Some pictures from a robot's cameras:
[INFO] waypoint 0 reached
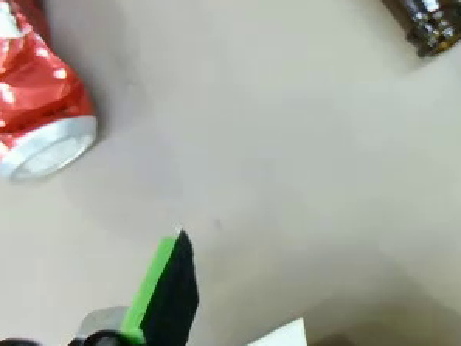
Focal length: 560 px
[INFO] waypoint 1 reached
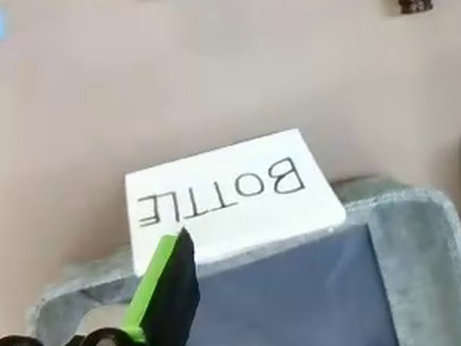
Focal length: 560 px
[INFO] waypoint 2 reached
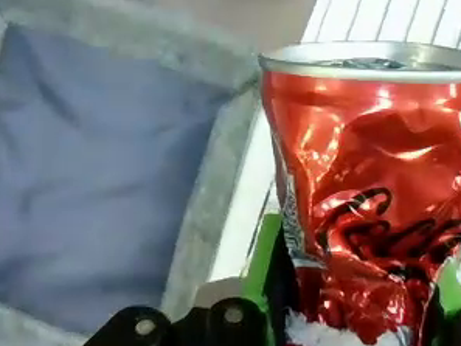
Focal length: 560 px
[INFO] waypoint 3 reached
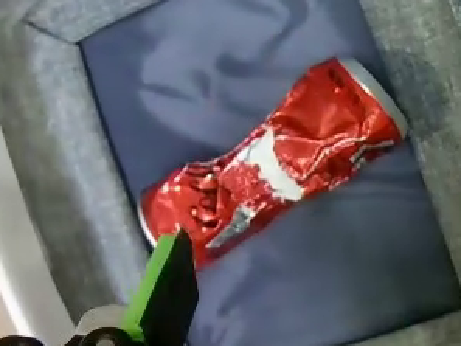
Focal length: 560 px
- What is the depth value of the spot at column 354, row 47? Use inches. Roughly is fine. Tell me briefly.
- I'd estimate 11 in.
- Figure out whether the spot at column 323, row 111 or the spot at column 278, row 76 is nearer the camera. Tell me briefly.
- The closer one is the spot at column 323, row 111.
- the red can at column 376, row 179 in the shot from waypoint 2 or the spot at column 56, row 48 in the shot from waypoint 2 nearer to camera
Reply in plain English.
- The red can at column 376, row 179 in the shot from waypoint 2.
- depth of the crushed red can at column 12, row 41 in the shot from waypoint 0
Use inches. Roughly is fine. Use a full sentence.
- The camera is 9 in from the crushed red can at column 12, row 41 in the shot from waypoint 0.
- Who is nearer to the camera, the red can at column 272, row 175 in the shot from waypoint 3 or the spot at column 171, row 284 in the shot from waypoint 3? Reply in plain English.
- The spot at column 171, row 284 in the shot from waypoint 3, by the look of it.
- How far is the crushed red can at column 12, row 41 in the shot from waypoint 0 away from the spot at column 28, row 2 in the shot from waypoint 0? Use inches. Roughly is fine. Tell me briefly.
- My estimate is 1 in.
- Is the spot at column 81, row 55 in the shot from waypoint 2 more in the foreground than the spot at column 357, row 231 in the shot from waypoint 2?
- No
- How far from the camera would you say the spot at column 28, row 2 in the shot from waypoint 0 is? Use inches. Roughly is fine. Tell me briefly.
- It's 10 in away.
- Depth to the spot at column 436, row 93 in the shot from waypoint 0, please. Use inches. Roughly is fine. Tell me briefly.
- Approximately 9 in.
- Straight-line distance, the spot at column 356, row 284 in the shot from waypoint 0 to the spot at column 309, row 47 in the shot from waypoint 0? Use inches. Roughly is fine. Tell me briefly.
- My estimate is 4 in.
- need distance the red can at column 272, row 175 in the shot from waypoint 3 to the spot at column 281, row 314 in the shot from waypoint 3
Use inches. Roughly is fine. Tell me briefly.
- Somewhere around 4 in.
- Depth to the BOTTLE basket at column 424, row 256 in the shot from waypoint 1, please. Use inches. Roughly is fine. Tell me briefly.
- Somewhere near 16 in.
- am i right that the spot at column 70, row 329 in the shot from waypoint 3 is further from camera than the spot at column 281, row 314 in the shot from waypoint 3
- No
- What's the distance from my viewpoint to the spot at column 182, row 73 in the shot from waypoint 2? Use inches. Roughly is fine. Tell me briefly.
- It's 15 in away.
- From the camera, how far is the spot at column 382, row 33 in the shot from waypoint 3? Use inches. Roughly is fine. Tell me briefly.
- Somewhere near 11 in.
